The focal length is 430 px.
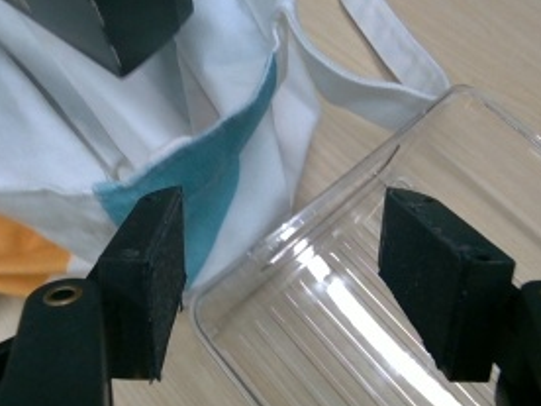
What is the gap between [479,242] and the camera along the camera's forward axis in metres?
0.077

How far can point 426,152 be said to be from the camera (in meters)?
0.271

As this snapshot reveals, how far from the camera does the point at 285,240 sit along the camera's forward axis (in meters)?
0.229

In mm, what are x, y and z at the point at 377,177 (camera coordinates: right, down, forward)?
(63, -15, 257)

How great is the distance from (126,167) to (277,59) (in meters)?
0.103

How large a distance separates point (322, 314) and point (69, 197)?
13.6cm

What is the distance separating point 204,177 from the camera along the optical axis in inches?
5.97

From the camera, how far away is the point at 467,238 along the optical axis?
0.257ft

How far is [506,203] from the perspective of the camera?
262 millimetres

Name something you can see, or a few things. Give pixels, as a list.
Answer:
- clear tray (457, 201)

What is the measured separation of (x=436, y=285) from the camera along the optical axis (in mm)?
81

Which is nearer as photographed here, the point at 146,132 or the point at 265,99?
the point at 265,99

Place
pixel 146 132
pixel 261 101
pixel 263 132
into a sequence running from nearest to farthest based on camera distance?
pixel 261 101 < pixel 263 132 < pixel 146 132

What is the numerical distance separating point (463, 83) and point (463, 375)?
0.272 m

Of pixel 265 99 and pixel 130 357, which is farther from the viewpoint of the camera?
pixel 265 99

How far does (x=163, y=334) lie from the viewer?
0.261 feet

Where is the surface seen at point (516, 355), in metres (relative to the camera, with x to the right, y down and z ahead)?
(0.039, 0.024, 0.071)

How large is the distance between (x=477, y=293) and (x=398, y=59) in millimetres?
244
